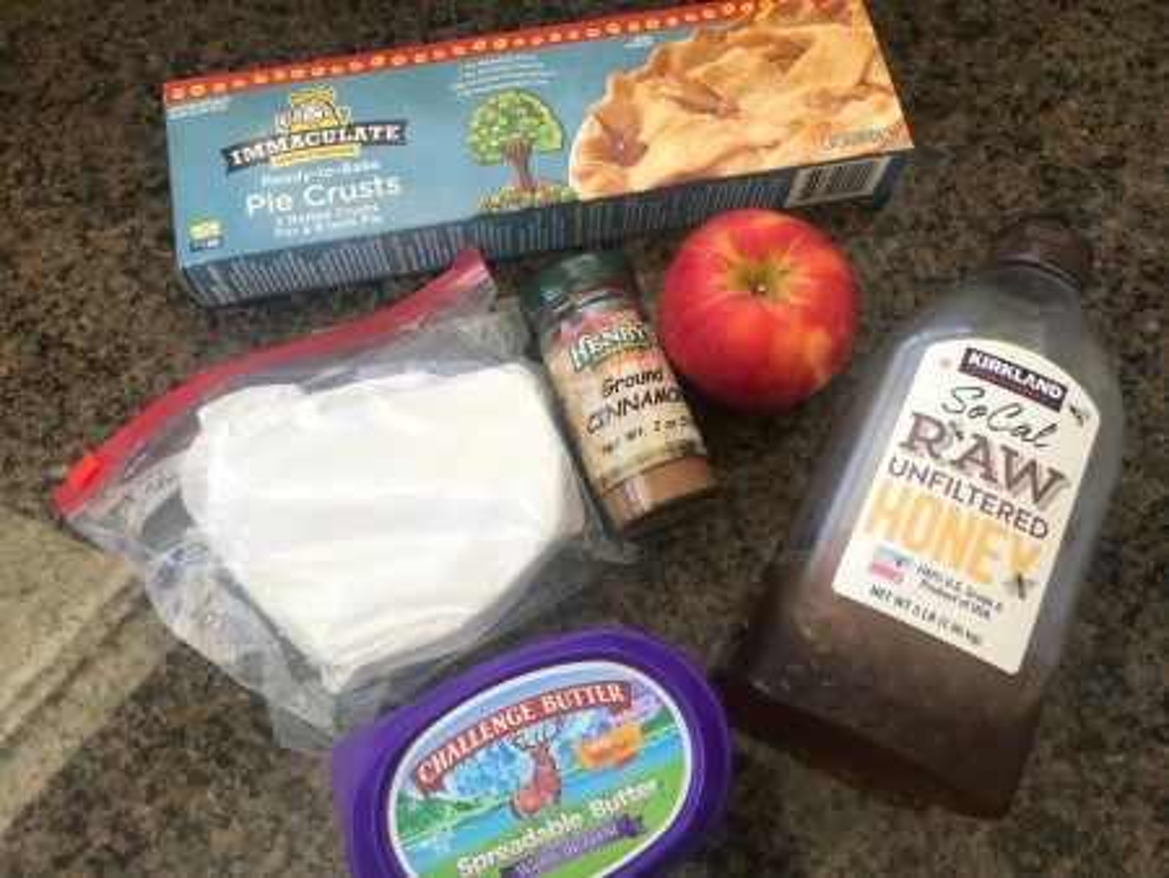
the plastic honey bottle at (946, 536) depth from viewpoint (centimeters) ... 62.0
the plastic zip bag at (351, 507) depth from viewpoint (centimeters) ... 65.8
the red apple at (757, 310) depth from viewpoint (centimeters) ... 64.8
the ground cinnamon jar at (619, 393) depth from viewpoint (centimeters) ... 65.5
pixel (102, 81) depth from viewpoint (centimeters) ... 74.3
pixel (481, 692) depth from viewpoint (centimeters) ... 63.4
